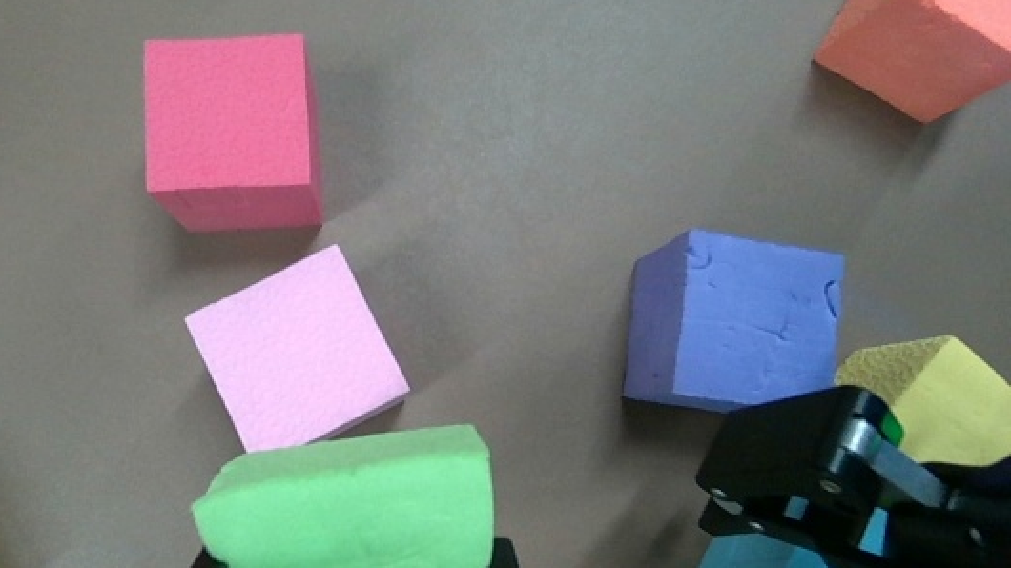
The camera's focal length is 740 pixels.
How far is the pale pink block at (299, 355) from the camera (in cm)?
25.5
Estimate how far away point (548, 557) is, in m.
0.31
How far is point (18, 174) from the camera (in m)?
0.33
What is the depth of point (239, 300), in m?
0.26
